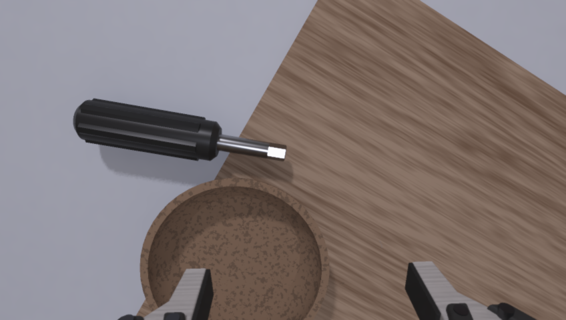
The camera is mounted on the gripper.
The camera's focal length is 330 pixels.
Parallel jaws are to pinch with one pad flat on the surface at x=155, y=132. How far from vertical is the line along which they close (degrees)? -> 4
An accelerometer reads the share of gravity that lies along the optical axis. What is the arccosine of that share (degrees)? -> 7
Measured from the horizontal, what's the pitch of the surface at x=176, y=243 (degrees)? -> 49
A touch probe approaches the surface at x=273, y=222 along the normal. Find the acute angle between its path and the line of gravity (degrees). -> 0
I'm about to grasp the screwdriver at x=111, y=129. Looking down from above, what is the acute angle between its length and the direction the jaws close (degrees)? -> 11
